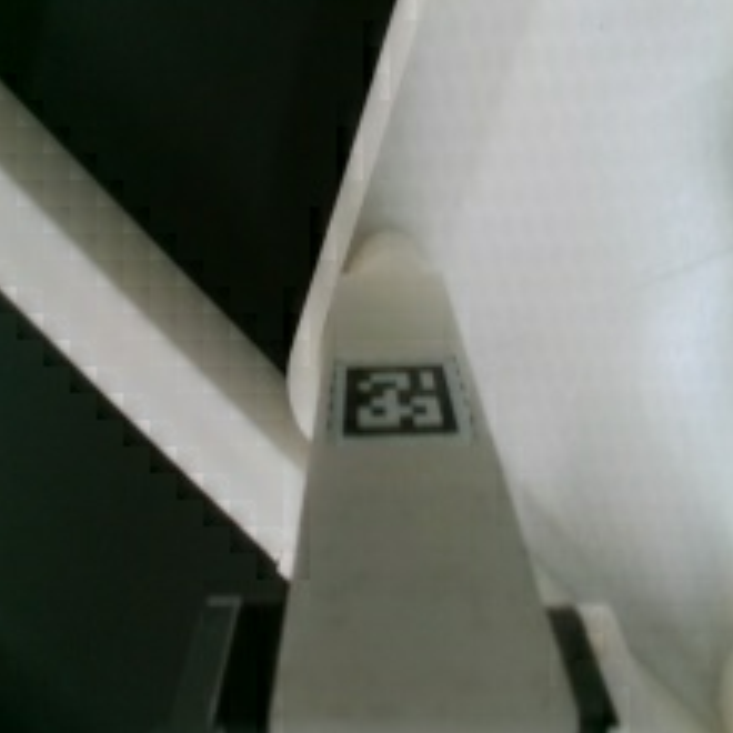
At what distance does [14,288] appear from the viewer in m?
0.158

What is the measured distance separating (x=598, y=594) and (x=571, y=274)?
2.84 inches

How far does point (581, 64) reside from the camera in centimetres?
16.4

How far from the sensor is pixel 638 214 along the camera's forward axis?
0.565 ft

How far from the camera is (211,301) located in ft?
0.618

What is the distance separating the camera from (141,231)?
184 mm

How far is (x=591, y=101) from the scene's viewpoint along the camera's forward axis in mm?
166

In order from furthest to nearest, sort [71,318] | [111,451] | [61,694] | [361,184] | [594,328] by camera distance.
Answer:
1. [61,694]
2. [111,451]
3. [594,328]
4. [71,318]
5. [361,184]

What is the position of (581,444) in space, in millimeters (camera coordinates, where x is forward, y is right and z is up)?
(189, 77, -16)

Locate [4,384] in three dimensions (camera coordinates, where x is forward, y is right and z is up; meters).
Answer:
(0.200, -0.136, -0.004)

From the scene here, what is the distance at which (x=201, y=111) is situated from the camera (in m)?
0.176

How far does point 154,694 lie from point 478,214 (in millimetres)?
172

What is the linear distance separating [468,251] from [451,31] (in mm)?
40

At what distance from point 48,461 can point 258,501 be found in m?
0.096

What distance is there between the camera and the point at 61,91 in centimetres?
17.7

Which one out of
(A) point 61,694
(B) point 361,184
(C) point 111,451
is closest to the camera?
(B) point 361,184

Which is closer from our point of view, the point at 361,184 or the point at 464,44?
the point at 361,184

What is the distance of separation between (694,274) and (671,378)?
21 mm

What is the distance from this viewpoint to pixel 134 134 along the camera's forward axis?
0.179 metres

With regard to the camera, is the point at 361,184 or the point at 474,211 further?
the point at 474,211

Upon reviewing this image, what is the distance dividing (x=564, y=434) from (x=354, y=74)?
102 millimetres

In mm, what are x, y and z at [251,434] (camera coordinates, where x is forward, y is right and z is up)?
(166, -36, -12)
